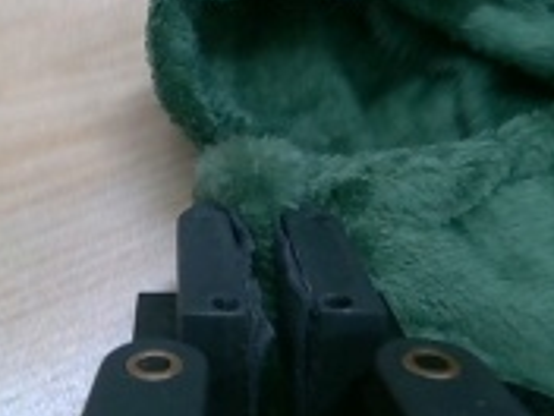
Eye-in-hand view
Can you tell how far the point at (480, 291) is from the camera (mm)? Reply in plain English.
The camera is 111 millimetres from the point at (480, 291).
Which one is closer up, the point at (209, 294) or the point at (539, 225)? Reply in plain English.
Closer: the point at (209, 294)
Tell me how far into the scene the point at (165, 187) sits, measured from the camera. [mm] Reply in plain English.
Maybe 150 millimetres.
